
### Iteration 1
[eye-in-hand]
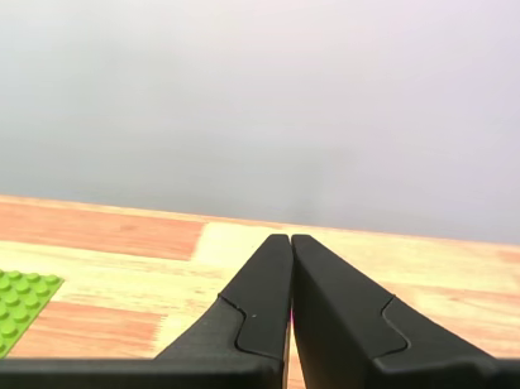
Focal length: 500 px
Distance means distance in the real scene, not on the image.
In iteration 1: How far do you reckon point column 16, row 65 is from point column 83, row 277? approx. 28.7 inches

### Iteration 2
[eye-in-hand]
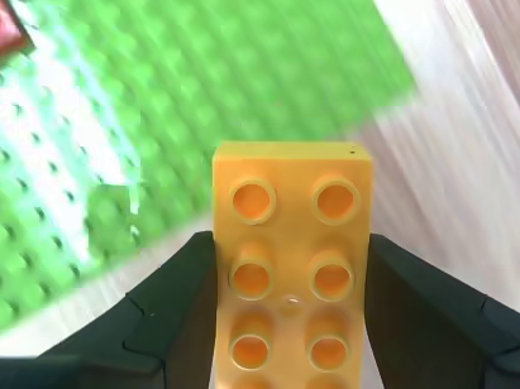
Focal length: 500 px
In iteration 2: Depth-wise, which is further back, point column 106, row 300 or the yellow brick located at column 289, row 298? point column 106, row 300
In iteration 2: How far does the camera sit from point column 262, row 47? approx. 9.8 inches
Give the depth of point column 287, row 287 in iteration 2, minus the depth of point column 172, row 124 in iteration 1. -35.6 inches
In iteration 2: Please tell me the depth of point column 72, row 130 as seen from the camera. approx. 9.3 inches
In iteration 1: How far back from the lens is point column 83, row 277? approx. 16.9 inches
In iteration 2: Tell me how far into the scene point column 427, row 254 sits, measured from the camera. approx. 10.7 inches
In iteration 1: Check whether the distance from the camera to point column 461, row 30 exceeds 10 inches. yes
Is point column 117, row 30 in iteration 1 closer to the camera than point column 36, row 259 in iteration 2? no
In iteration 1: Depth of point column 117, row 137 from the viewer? approx. 40.5 inches
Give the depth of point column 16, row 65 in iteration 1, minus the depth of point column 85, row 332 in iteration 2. 36.1 inches
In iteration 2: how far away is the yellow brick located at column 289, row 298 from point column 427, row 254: approx. 7.5 inches
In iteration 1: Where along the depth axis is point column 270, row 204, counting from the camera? approx. 41.8 inches
